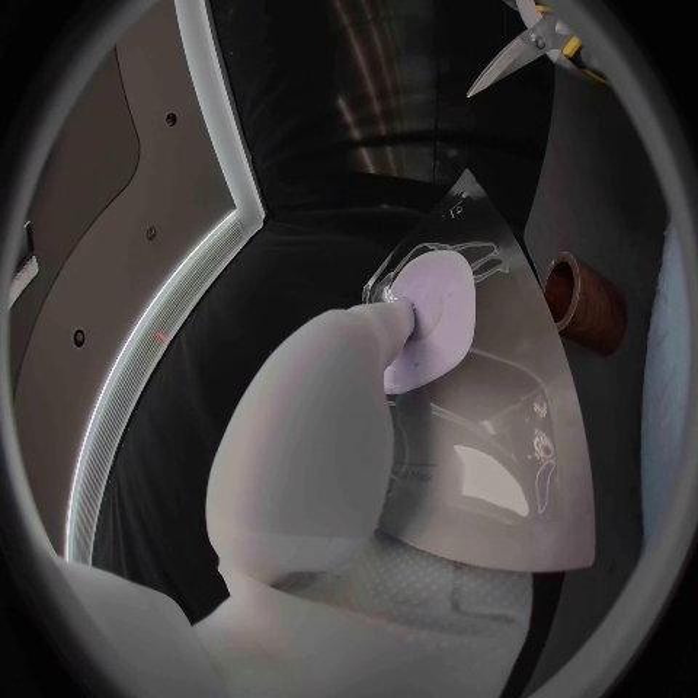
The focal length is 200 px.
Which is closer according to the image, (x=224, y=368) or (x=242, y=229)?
(x=224, y=368)

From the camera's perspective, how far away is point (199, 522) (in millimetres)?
470

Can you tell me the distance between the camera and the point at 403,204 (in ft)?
3.187

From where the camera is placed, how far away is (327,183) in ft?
3.441

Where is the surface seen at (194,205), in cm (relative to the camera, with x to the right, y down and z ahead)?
(-98.0, -72.0, 87.0)

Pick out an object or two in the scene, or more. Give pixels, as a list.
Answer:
- packet (511, 438)

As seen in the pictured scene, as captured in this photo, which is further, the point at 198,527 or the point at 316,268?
the point at 316,268

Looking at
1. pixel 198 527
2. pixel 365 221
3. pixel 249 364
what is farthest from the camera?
pixel 365 221

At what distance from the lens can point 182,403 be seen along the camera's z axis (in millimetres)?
719

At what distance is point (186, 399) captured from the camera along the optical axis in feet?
2.390

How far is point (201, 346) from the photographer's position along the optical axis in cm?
87.0

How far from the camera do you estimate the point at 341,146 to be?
0.854 meters

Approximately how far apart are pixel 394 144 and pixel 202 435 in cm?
136.6

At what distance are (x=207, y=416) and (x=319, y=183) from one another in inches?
47.12

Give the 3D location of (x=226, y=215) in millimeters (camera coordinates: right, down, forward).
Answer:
(-876, -751, 1094)

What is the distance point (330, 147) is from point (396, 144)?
36.6 centimetres

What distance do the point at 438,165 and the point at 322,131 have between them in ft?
2.084

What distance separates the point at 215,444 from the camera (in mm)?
605
